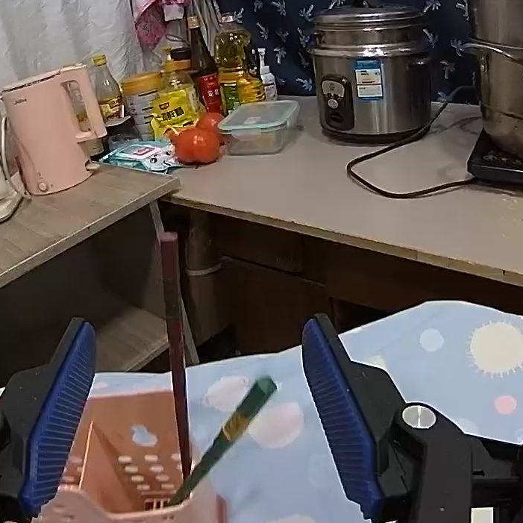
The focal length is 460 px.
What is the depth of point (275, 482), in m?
0.315
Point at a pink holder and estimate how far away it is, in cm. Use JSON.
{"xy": [107, 519], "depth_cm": 21.9}
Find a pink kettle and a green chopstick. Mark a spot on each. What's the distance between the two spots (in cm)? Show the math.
Pink kettle: pixel (48, 135), depth ≈ 86.1 cm
Green chopstick: pixel (239, 415), depth ≈ 17.2 cm
Difference in the image plane ≈ 38.7 cm
Depth difference = 86.1 − 17.2 = 68.9 cm
Distance = √(difference in the image plane² + depth difference²) = √(38.7² + 68.9²) = 79.0 cm
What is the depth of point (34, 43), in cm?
100.5
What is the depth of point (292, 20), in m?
1.196
